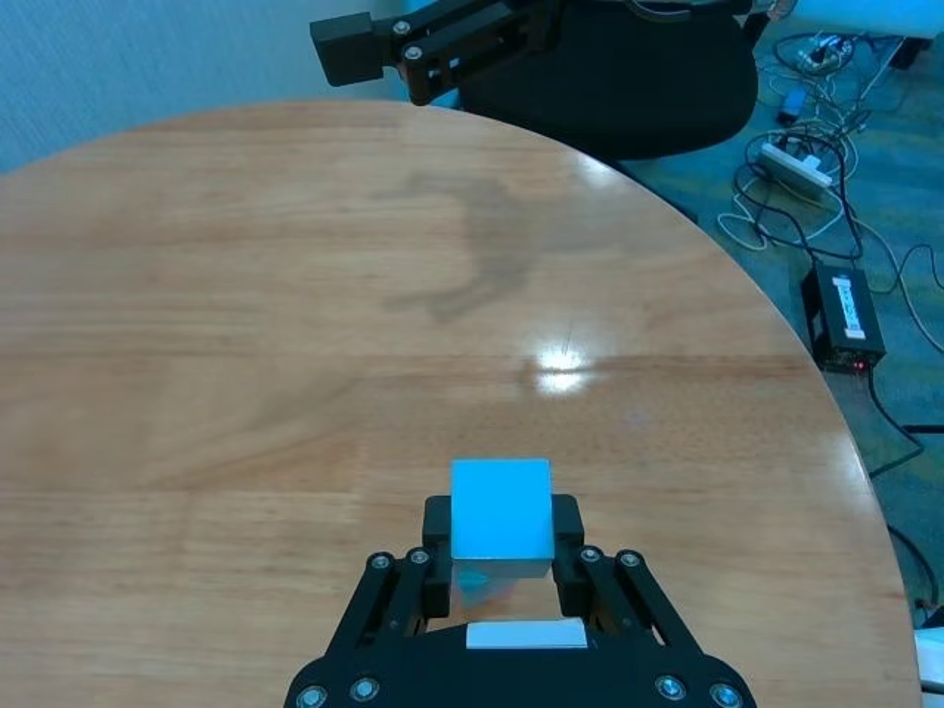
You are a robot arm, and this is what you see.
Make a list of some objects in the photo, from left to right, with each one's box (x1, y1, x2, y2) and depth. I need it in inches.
black chair: [459, 0, 767, 167], 38.0 in
white power strip: [760, 143, 832, 199], 57.6 in
black power adapter: [777, 88, 807, 127], 66.8 in
black power adapter: [801, 261, 885, 373], 46.0 in

